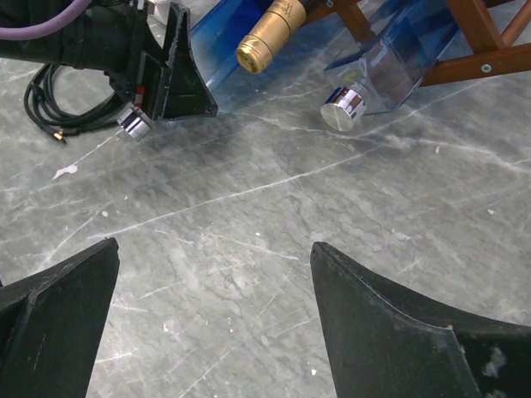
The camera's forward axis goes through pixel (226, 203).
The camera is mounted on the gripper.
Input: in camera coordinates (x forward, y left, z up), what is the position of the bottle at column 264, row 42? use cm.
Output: 30.0, -3.0, 13.0
